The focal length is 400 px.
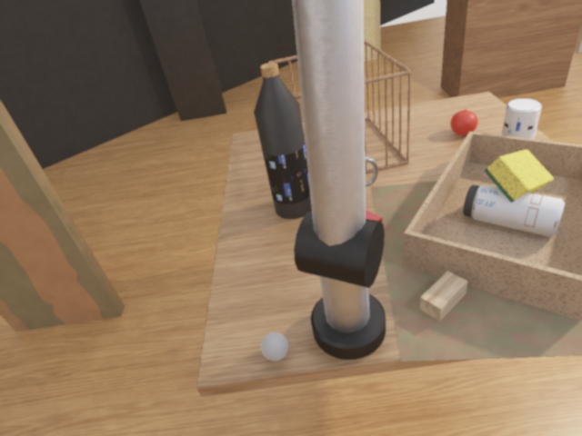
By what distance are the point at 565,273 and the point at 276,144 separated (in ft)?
1.633

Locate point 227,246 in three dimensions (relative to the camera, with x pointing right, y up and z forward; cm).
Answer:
(-12.9, -5.8, 82.4)

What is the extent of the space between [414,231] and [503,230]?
0.615ft

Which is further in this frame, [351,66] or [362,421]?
[362,421]

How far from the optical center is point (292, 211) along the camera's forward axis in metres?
0.850

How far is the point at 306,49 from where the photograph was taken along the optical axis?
37.2 centimetres

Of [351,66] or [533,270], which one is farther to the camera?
[533,270]

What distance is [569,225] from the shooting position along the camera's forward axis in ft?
2.356

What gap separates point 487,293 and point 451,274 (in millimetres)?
62

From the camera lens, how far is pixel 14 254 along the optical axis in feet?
4.673

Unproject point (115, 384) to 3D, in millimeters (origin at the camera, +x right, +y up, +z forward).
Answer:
(-610, -578, 1400)

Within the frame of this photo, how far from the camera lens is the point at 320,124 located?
0.403 meters

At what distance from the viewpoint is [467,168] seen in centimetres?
90.8

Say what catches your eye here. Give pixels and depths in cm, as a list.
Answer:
- jar [516,212]: 69.4 cm
- bottle [283,145]: 75.8 cm
- ball [274,346]: 57.3 cm
- block [443,295]: 60.7 cm

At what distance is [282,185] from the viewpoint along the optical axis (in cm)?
81.4

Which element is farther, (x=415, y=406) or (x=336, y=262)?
(x=415, y=406)

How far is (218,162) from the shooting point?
8.540 ft

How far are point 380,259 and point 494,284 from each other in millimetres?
219
